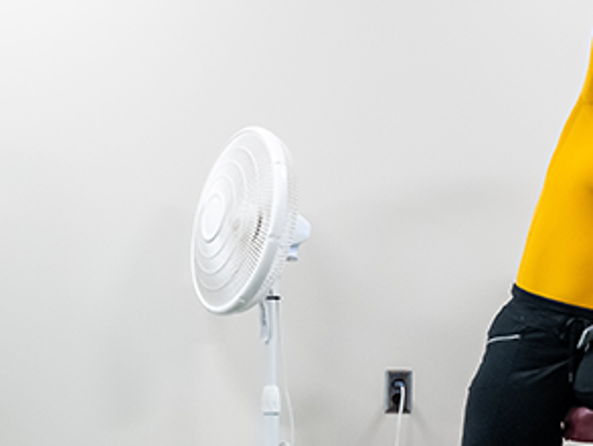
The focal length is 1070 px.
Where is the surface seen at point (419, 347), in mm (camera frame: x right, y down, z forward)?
(302, 313, 2786)

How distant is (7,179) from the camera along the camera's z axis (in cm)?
262

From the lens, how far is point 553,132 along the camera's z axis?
2841 millimetres

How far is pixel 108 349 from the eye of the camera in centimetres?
266

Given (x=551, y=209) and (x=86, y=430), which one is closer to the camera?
(x=551, y=209)

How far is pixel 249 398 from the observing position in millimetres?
2707

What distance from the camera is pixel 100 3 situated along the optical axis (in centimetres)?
267

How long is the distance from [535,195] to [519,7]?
18.7 inches

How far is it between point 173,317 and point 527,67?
3.56 ft

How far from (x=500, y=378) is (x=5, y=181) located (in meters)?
1.28

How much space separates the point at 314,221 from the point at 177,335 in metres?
0.45

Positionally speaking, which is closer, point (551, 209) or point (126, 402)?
point (551, 209)

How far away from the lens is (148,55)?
2.68 meters

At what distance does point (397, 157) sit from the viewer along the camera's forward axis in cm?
278

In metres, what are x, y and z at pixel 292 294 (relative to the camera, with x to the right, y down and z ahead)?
(-0.01, 0.18, 2.74)

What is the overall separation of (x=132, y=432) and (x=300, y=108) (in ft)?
3.01

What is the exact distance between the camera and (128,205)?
267cm

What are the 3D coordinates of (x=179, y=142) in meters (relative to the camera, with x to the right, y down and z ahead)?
(-0.29, -0.20, 2.69)

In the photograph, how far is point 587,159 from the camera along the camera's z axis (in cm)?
208

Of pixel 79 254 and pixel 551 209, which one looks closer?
pixel 551 209

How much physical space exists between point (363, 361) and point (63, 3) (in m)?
1.17
